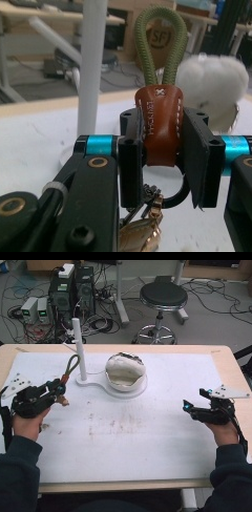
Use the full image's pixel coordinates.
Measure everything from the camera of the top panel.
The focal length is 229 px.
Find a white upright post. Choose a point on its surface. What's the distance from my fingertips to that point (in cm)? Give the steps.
Where the fingertips would meet: pixel (161, 141), depth ≈ 11.4 cm
White upright post: pixel (92, 67), depth ≈ 21.9 cm
Ahead = object depth - fingertip depth = 21.9 - 11.4 = 10.5 cm
Right of the fingertips ≈ -5.7 cm
Down from the fingertips ≈ -6.4 cm
Total distance = √(ahead² + right² + down²) = √(10.5² + (-5.7)² + (-6.4)²) = 13.6 cm
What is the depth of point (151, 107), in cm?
10.5
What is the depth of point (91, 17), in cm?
19.8
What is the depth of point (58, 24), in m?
1.833
